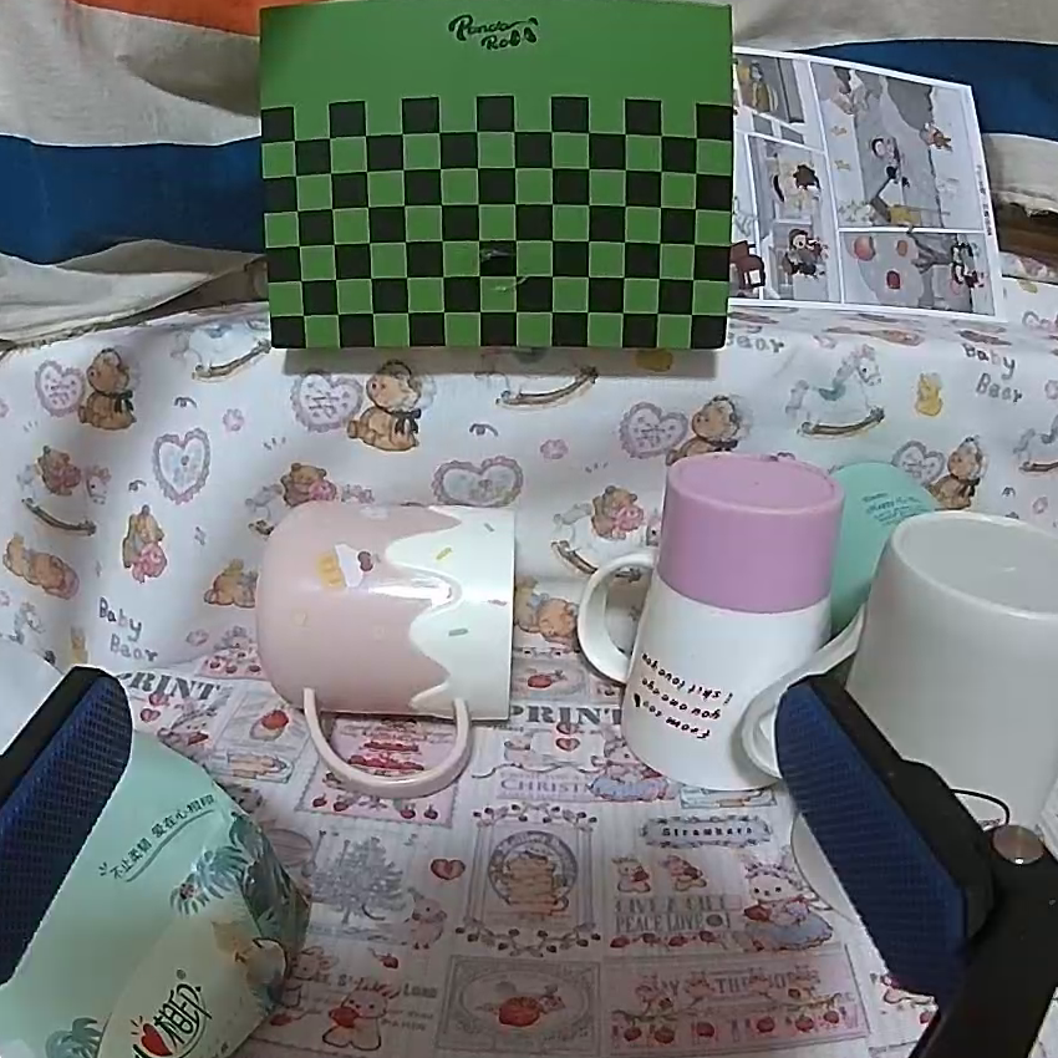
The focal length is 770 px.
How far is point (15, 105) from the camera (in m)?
0.29
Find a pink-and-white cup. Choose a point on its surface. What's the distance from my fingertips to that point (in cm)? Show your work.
Where the fingertips would meet: at (444, 654), depth ≈ 13.1 cm
Pink-and-white cup: at (383, 620), depth ≈ 25.6 cm
Ahead = object depth − fingertip depth = 25.6 − 13.1 = 12.5 cm
Right of the fingertips ≈ -2.1 cm
Down from the fingertips ≈ 2.2 cm
Total distance = √(ahead² + right² + down²) = √(12.5² + (-2.1)² + 2.2²) = 12.9 cm
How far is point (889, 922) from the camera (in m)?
0.06
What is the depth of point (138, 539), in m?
0.33
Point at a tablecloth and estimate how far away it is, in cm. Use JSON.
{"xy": [576, 969], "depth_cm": 17.5}
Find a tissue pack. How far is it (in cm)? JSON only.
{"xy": [153, 969], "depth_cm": 14.0}
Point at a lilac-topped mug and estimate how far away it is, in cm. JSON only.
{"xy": [726, 620], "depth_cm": 23.2}
